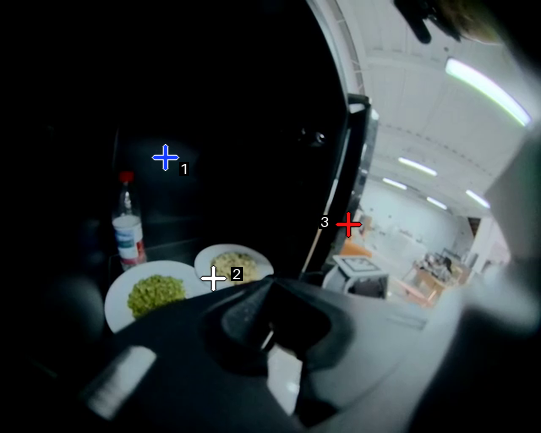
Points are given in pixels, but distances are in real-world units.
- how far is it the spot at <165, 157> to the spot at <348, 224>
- About 426 millimetres
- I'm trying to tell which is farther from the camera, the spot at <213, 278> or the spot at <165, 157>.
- The spot at <165, 157>
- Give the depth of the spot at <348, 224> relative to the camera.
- About 226 millimetres
